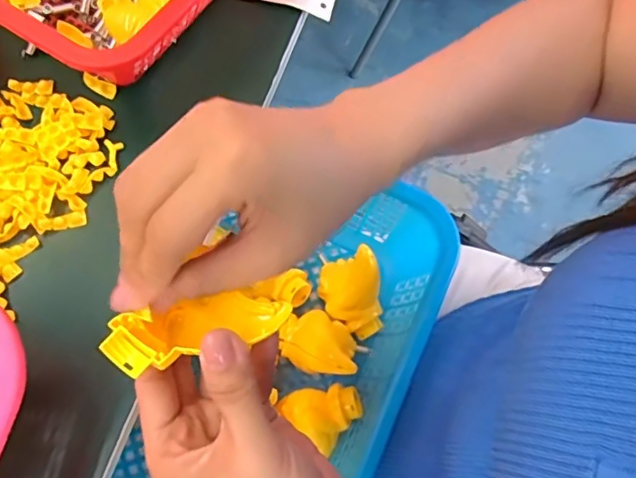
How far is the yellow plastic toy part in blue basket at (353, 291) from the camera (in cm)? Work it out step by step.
Opposite edges: (361, 244), (361, 340)
Actual span ≈ 7.5 cm
Span in the image = 340 − 244 = 96 px
Focal length ≈ 550 px
Distance = focal length × actual span / span in the image = 550 × 7.5 / 96 = 43.0 cm
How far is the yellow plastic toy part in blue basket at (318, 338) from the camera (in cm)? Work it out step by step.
Opposite edges: (279, 344), (356, 344)
Actual span ≈ 6.0 cm
Span in the image = 356 − 279 = 77 px
Distance = focal length × actual span / span in the image = 550 × 6.0 / 77 = 42.9 cm
